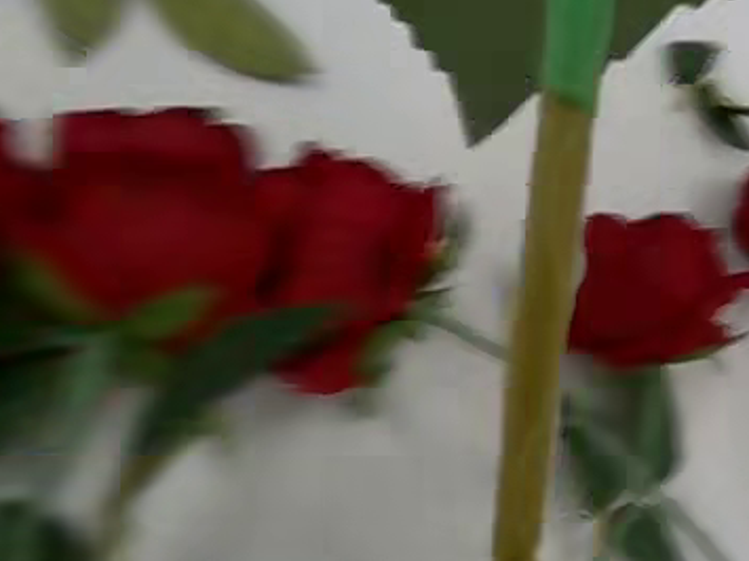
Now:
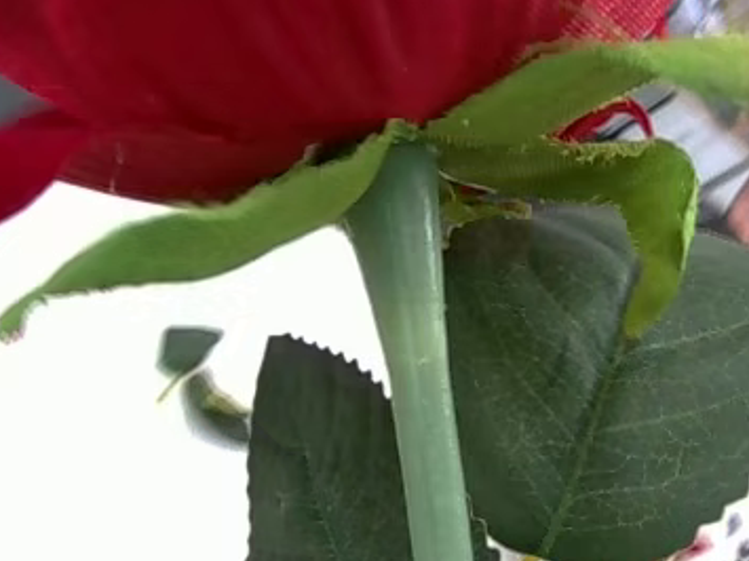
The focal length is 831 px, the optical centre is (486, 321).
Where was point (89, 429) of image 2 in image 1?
[637, 129]
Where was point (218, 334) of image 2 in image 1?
[713, 45]
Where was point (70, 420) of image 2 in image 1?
[624, 122]
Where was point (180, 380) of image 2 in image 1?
[688, 89]
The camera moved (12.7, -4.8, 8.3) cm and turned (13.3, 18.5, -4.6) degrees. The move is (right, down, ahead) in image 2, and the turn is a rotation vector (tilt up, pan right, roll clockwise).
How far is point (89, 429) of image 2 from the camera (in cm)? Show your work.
Same point in image 1: (637, 129)
Lens distortion: small
With the camera's turn undone = (637, 129) rotated by (-13.3, -18.5, 4.6) degrees = (372, 329)
Shift in x = 372 - 89 = 283 px
Pixels from centre = 372 - 486 = -114 px
Depth = (focal length * move right - pixels from centre * move ahead) / shift = (831 * 12.7 - (-114) * 8.3) / 283 = (10553.7 - (-946.2)) / 283 = 11499.9 / 283 = 40.6 cm
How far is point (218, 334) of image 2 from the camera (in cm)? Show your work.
Same point in image 1: (713, 45)
Lens distortion: small
With the camera's turn undone = (713, 45) rotated by (-13.3, -18.5, 4.6) degrees = (447, 261)
Shift in x = 447 - 218 = 229 px
Pixels from centre = 447 - 486 = -39 px
Depth = (focal length * move right - pixels from centre * move ahead) / shift = (831 * 12.7 - (-39) * 8.3) / 229 = (10553.7 - (-323.7)) / 229 = 10877.4 / 229 = 47.5 cm
